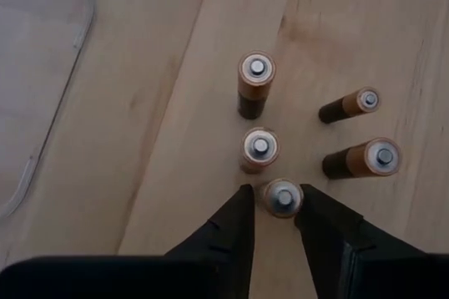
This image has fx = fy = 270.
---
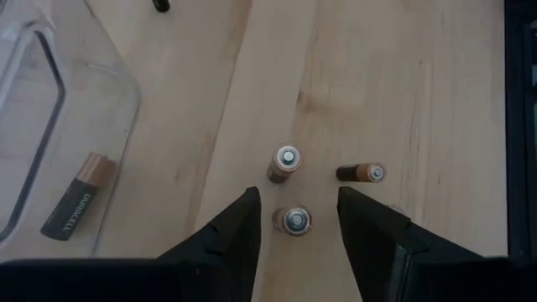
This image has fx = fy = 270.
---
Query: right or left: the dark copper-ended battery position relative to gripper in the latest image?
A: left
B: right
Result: A
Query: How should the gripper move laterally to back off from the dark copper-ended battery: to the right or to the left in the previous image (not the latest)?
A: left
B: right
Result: A
